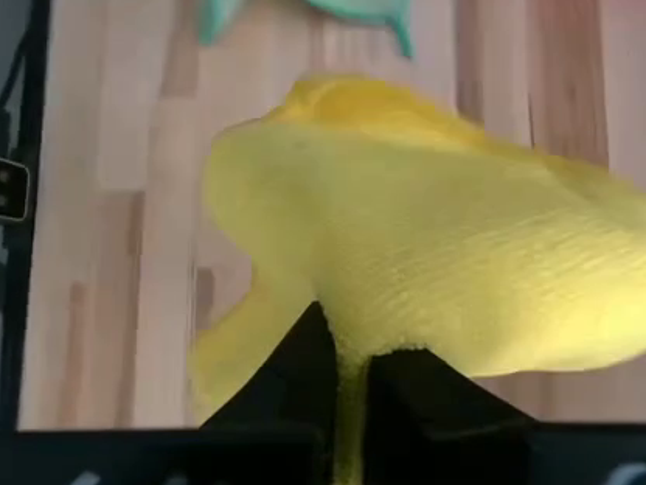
How much distance lies between the spot at 246,30 and the spot at 118,207, point to point, in millimetres? 161mm
From the camera's point of view, is the spot at 583,72 or the spot at 30,165 farther away? the spot at 30,165
Please identify which of the spot at 632,390 and the spot at 118,207 is nearest the camera. the spot at 632,390
What's the depth of the spot at 507,48 in this frame, in millimetres? 330mm
